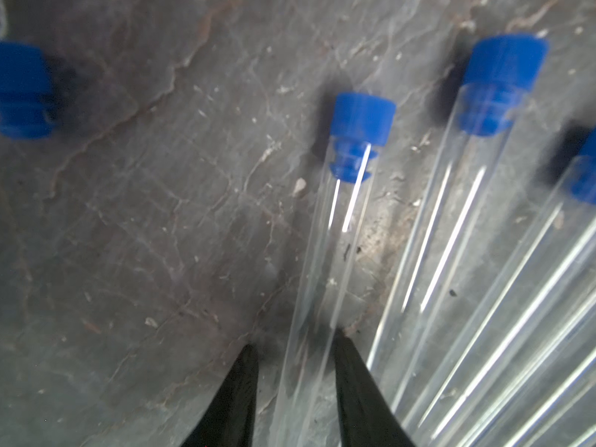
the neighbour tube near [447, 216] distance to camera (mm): 84
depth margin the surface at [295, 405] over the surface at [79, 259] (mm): 24
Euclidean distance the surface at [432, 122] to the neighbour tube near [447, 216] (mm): 29
